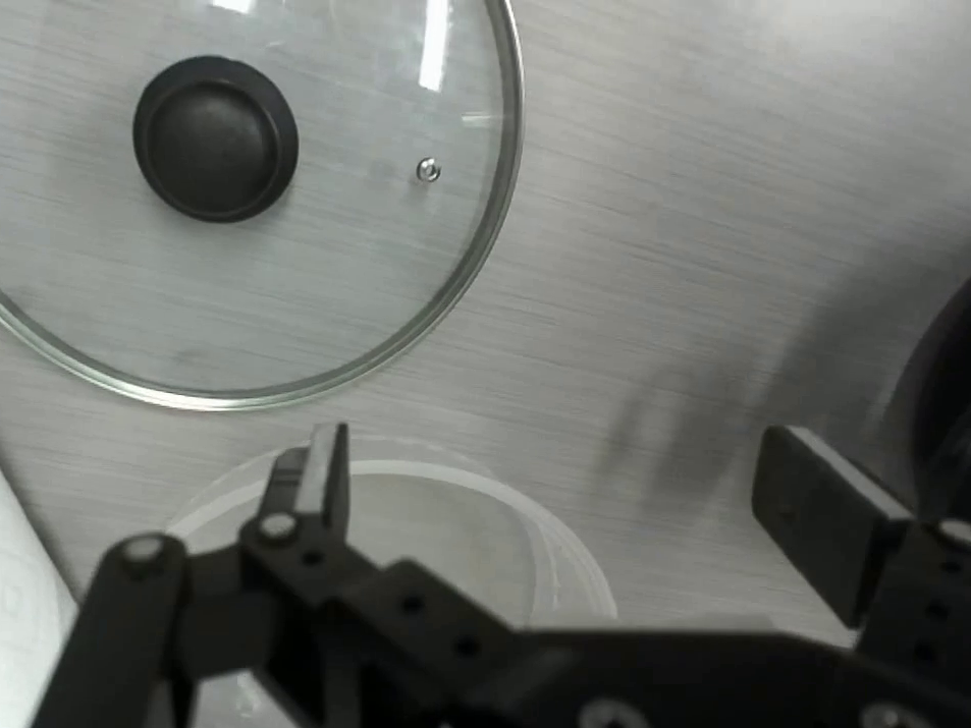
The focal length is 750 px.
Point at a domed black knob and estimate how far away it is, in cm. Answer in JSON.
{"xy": [216, 135], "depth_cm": 25.0}
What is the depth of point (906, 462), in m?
0.415
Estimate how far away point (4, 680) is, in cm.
28.2
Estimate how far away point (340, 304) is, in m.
0.335
